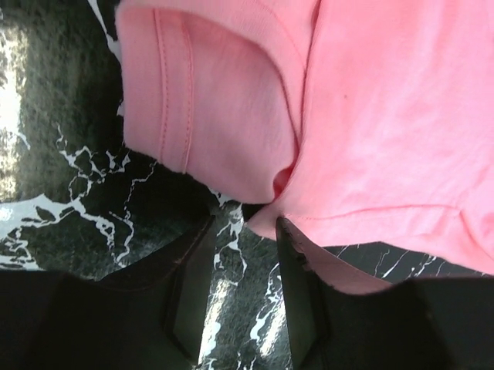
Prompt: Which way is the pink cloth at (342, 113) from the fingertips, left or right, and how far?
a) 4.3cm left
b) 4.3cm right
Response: b

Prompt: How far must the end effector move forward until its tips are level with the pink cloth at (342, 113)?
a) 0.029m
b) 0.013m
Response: a

